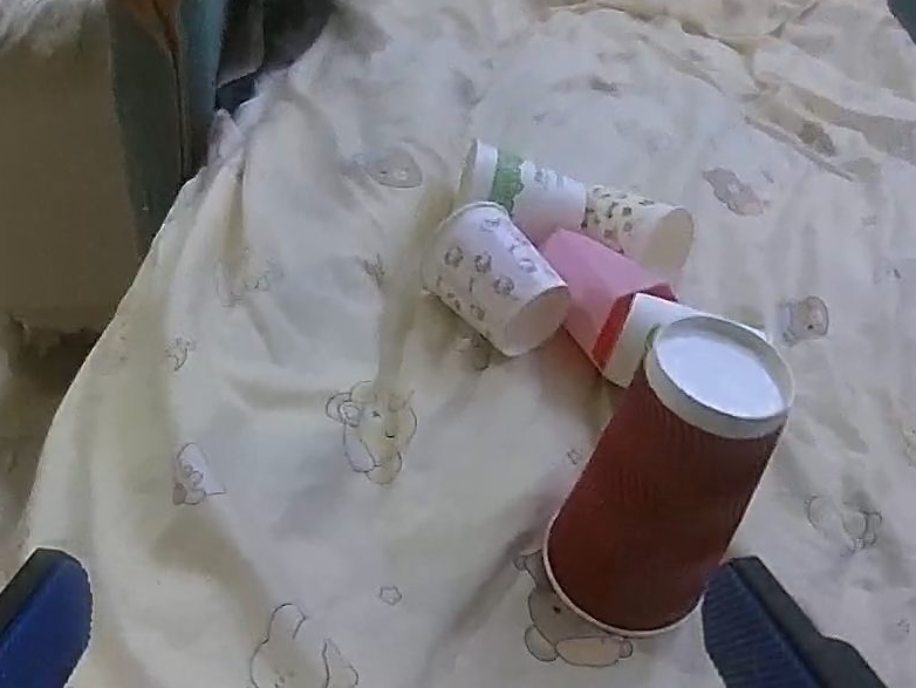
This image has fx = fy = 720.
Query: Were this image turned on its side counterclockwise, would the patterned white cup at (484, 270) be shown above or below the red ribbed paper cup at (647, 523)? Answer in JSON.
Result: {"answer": "below"}
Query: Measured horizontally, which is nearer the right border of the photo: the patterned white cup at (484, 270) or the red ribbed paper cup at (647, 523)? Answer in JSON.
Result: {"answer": "the red ribbed paper cup"}
